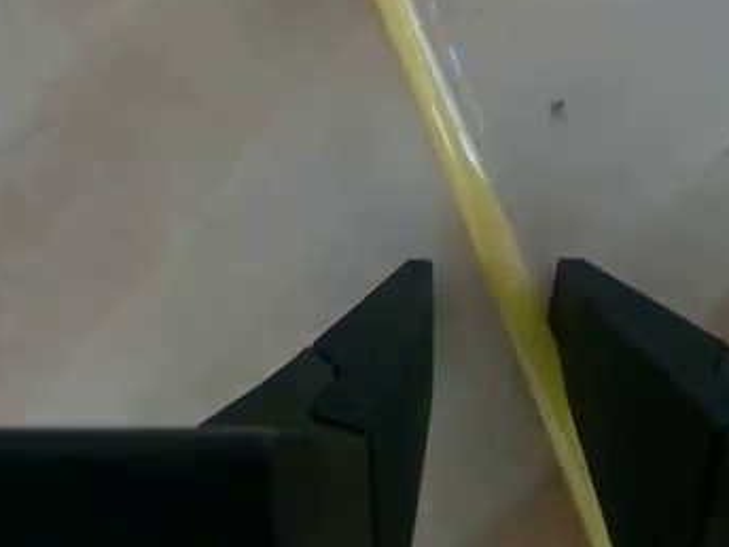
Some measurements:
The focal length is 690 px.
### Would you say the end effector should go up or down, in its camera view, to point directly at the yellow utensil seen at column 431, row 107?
Up.

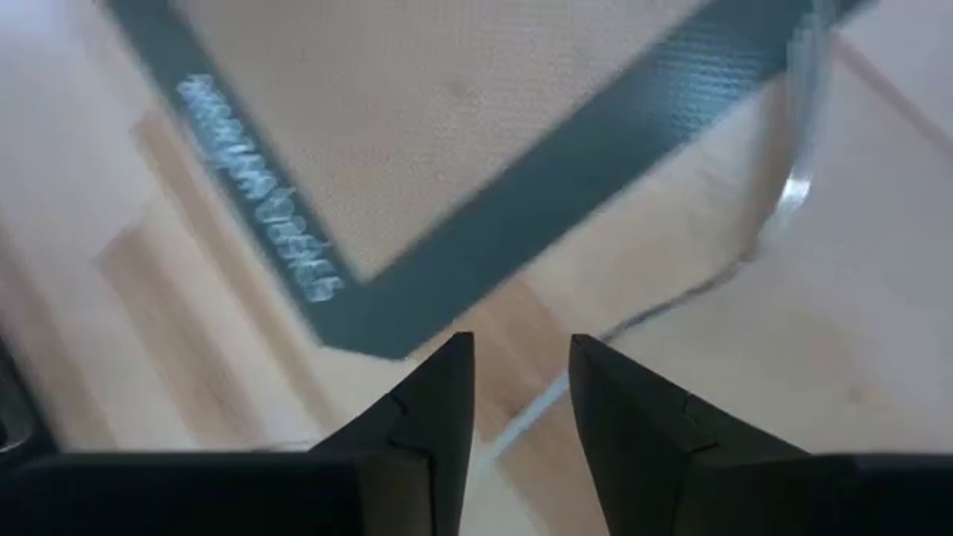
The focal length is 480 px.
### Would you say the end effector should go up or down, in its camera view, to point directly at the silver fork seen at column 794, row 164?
Up.

